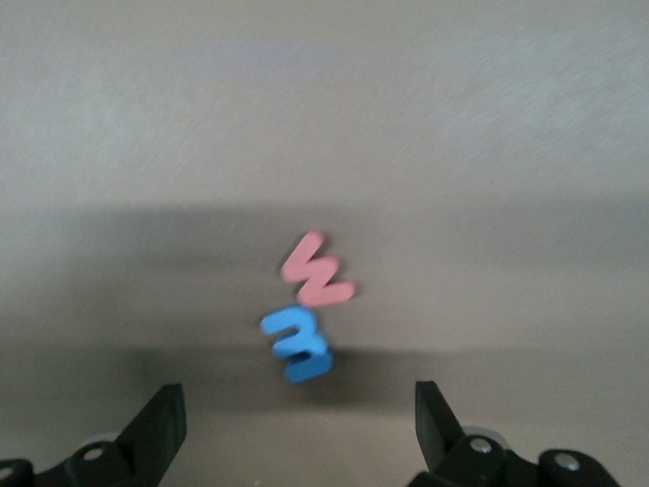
Q1. Range to the point at (348, 19)? Roughly is fine. Reply in plain English.
A1. Looks like 167 millimetres.

Q2. The point at (284, 379) — depth? Roughly is fine. Reply in plain English.
A2. The depth is 201 millimetres.

Q3. Let me know the depth of the point at (455, 94). Roughly is fine. Reply in plain English.
A3. It's roughly 168 millimetres from the lens.

Q4. If you stretched a string from the point at (405, 326) straight to the point at (284, 379), how long would it be? Roughly is fine. Reply in plain English.
A4. Straight line: 68 millimetres.

Q5. What distance separates the point at (231, 219) from the camera? Roughly is fine. Reply in plain English.
A5. I'd estimate 188 millimetres.

Q6. Range to the point at (549, 444)? Roughly is fine. Reply in plain English.
A6. Estimated at 196 millimetres.

Q7. Report the depth value at the point at (405, 326). Roughly is fine. Reply in plain English.
A7. Estimated at 190 millimetres.

